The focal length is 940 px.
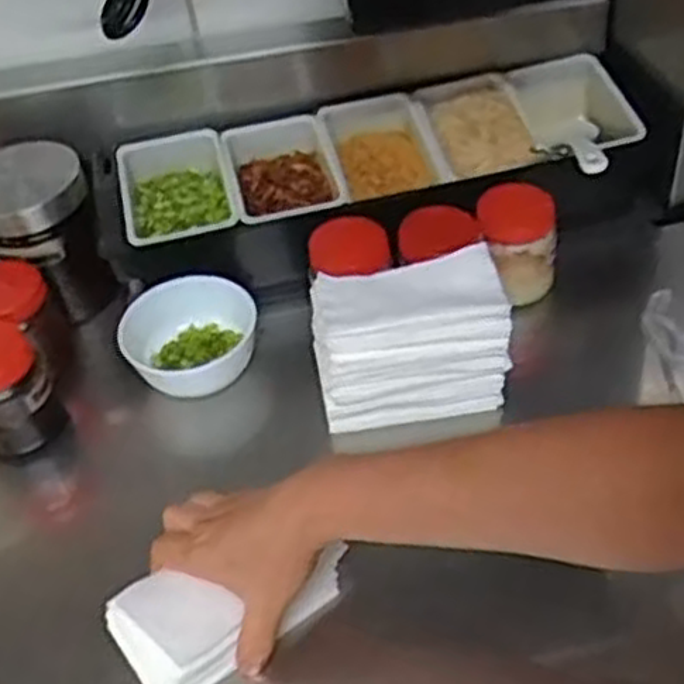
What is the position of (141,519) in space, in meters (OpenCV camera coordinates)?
(-0.167, 0.149, 0.803)

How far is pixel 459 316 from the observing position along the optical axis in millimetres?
648

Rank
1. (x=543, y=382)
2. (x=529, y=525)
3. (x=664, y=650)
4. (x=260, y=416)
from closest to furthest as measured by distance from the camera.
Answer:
(x=529, y=525), (x=664, y=650), (x=260, y=416), (x=543, y=382)

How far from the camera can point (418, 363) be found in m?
0.669

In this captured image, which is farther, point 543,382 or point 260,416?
point 543,382

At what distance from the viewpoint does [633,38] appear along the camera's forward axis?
87.9 cm

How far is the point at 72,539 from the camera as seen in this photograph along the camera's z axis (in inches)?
32.82

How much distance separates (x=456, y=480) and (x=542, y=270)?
0.327 metres

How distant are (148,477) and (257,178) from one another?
0.893 feet

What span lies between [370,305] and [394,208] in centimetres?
14.9

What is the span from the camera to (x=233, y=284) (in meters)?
0.782

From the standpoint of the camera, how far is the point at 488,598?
65.5 centimetres

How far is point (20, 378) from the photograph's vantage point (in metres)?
0.707

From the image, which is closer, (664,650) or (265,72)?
(664,650)

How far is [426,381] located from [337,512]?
183mm

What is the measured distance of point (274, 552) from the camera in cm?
55.1

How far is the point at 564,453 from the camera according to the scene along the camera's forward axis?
0.460 m

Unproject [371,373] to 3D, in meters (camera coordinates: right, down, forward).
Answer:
(0.022, 0.022, 0.670)

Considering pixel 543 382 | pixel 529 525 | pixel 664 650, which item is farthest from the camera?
pixel 543 382

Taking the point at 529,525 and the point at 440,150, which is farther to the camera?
the point at 440,150

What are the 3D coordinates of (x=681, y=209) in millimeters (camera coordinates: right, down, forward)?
(320, -125, 863)

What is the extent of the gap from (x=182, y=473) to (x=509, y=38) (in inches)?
20.29

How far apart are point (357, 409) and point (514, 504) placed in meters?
0.240
